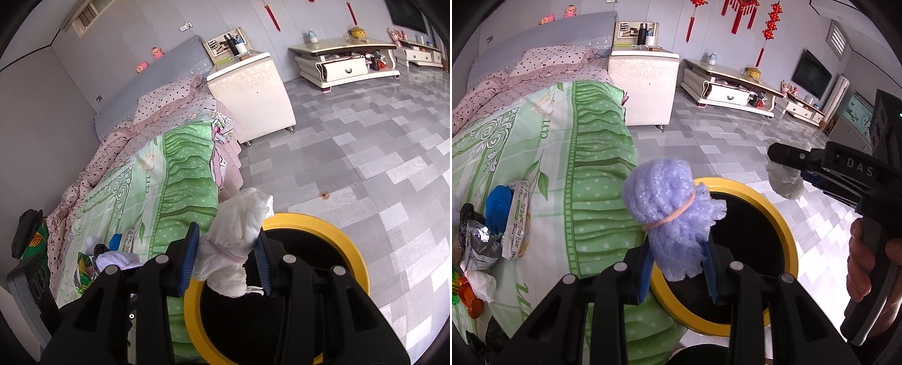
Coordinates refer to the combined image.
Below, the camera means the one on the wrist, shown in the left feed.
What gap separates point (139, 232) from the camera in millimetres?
372

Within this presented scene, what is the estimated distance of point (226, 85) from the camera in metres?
0.976

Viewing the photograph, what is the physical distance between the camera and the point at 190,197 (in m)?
0.376

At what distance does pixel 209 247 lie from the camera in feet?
0.339

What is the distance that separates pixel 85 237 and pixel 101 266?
710 mm

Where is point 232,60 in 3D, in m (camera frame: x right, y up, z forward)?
(0.053, 1.039, 1.206)

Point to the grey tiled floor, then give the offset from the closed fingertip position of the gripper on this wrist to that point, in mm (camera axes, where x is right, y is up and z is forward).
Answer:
(366, 157), offset (795, 177, 607)

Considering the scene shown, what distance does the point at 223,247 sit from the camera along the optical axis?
9.9cm

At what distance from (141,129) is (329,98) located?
1.863 metres

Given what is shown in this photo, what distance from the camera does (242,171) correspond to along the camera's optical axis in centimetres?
114.8

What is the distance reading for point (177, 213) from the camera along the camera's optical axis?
361 millimetres

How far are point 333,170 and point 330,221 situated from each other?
0.310 meters

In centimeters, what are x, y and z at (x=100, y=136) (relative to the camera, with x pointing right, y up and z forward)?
(-191.4, 70.1, 206.3)

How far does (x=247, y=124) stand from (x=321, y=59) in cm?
105.8

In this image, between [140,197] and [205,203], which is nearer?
[205,203]

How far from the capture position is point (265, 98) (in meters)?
1.017

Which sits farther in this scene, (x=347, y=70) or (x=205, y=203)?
(x=347, y=70)

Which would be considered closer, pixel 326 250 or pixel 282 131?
pixel 326 250
